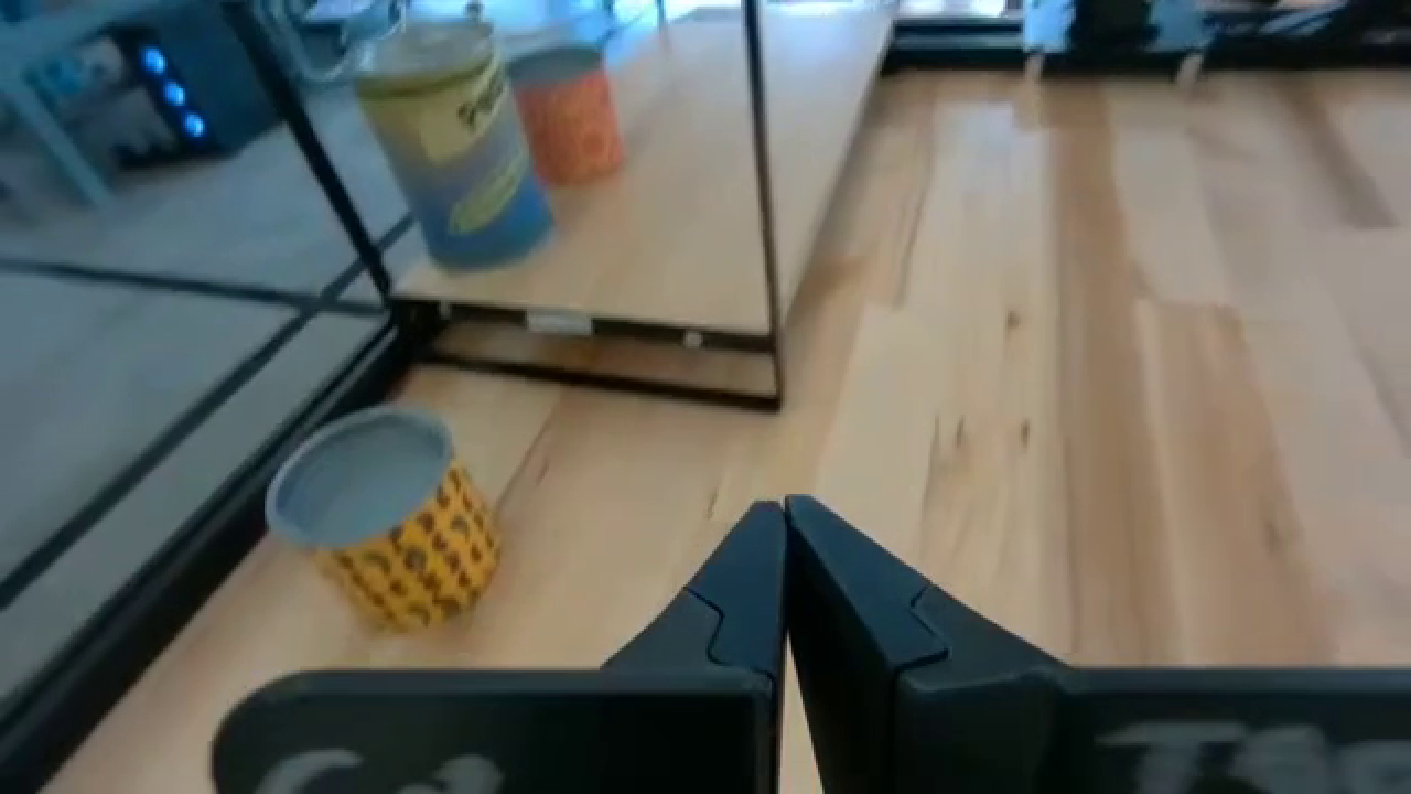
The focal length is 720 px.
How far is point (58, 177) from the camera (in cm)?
272.8
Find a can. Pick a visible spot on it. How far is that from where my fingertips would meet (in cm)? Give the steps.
Where the fingertips would meet: pixel (779, 528), depth ≈ 11.0 cm
Can: pixel (428, 73), depth ≈ 29.7 cm
Ahead = object depth − fingertip depth = 29.7 − 11.0 = 18.7 cm
Right of the fingertips ≈ -12.9 cm
Down from the fingertips ≈ -15.7 cm
Straight-line distance = √(ahead² + right² + down²) = √(18.7² + (-12.9)² + (-15.7)²) = 27.6 cm
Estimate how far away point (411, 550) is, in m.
0.24
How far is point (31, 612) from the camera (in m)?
1.29
